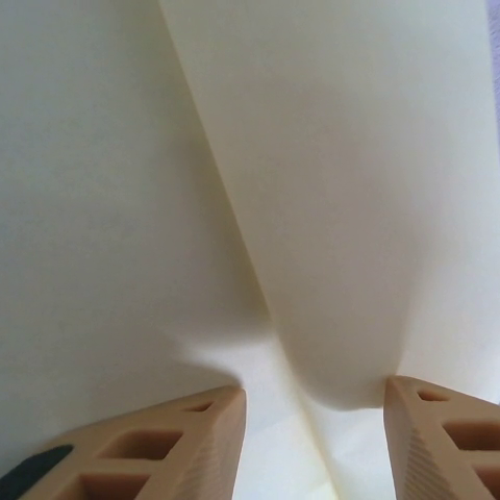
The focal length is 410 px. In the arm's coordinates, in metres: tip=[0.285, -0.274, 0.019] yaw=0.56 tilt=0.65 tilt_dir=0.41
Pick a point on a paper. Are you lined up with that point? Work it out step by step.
Paper: at (346, 111)
Going straight down, the gripper lands at: (293, 379)
Error right in the image ≈ 0.012 m
Error up in the image ≈ 0.061 m
Image right, in the arm's axes = (cos(yaw), sin(yaw)) = (cos(0.56), sin(0.56)) = (0.847, 0.531)
Image up, in the arm's axes = (-sin(yaw), cos(yaw)) = (-0.531, 0.847)
Move = error right × image right + error up × image up = 0.012 × (0.847, 0.531) + 0.061 × (-0.531, 0.847) = (-0.022, 0.058) m
New position = tip + move = (0.285, -0.274) + (-0.022, 0.058) = (0.263, -0.216) m
Distance to move = √((-0.022)² + 0.058²) = 0.062 m
Lined up (within 0.02 m)? 0.062 ≥ 0.02, so no
